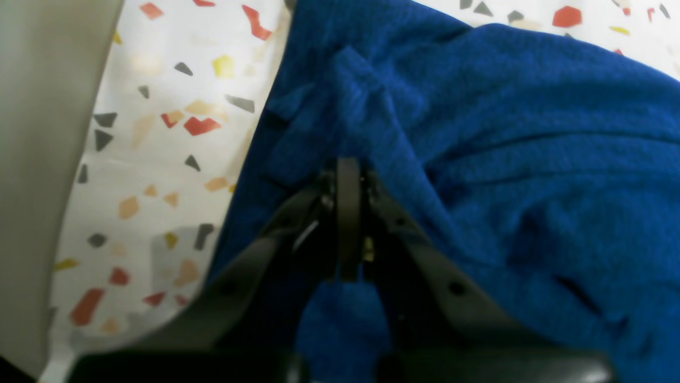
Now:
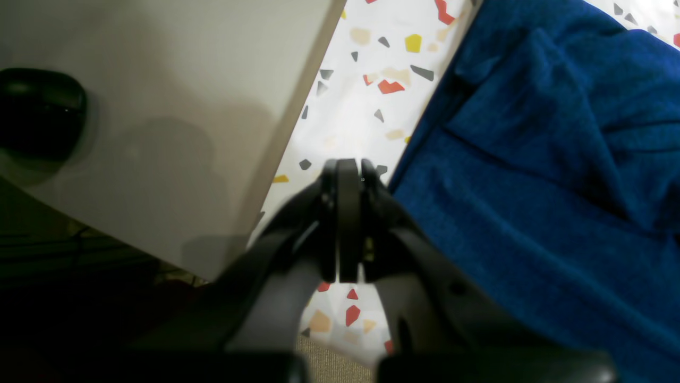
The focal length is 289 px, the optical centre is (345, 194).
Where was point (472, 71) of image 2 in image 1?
[282, 105]
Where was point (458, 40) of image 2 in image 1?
[279, 59]
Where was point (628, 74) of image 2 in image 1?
[465, 90]
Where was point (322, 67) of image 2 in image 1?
[96, 111]
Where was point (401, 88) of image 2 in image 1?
[217, 125]
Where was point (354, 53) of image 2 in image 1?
[142, 88]
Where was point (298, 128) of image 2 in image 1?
[76, 198]
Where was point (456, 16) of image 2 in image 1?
[272, 28]
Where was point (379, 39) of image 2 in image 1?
[176, 66]
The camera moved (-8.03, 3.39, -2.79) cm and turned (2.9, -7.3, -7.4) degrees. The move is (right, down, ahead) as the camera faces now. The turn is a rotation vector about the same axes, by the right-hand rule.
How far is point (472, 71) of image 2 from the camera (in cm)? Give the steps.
Same point in image 1: (282, 105)
Lens distortion: small
With the camera's turn undone = (282, 105) rotated by (-2.9, 7.3, 7.4) degrees = (331, 117)
Parallax in x = 331 − 472 = -141 px
Pixels from centre = 331 − 345 = -14 px
Depth = (focal length × move right − pixels from centre × move ahead) / parallax = (289 × (-8.03) − (-14) × (-2.79)) / (-141) = (-2320.67 − 39.06) / (-141) = -2359.73 / (-141) = 16.7 cm
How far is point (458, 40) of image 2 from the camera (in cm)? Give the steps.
Same point in image 1: (279, 59)
Lens distortion: small
With the camera's turn undone = (279, 59) rotated by (-2.9, 7.3, 7.4) degrees = (334, 74)
Parallax in x = 334 − 458 = -124 px
Pixels from centre = 334 − 345 = -11 px
Depth = (focal length × move right − pixels from centre × move ahead) / parallax = (289 × (-8.03) − (-11) × (-2.79)) / (-124) = (-2320.67 − 30.69) / (-124) = -2351.36 / (-124) = 19.0 cm
